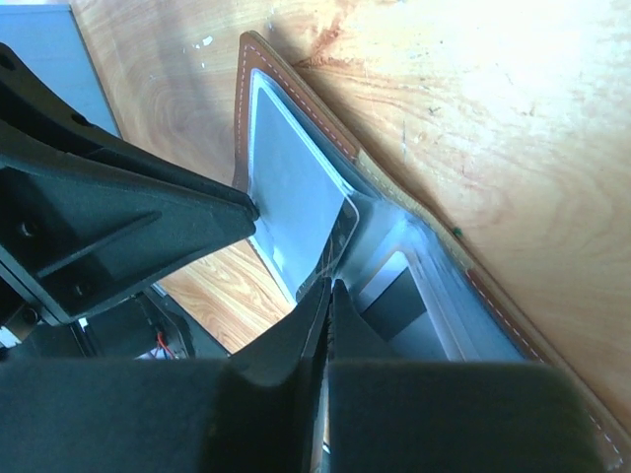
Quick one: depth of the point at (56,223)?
about 16.5 cm
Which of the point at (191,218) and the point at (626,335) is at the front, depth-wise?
the point at (626,335)
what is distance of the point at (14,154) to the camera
about 14.5 cm
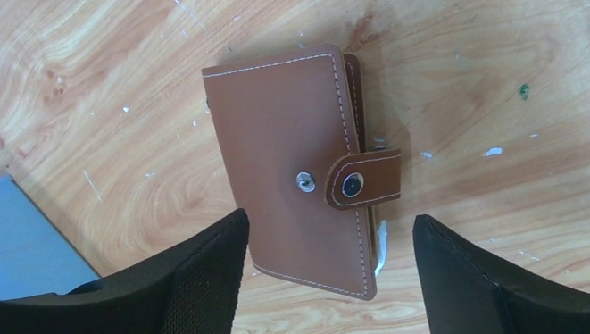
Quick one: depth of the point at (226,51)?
about 18.5 cm
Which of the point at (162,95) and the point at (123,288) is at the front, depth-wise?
the point at (123,288)
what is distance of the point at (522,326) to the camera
about 6.1 cm
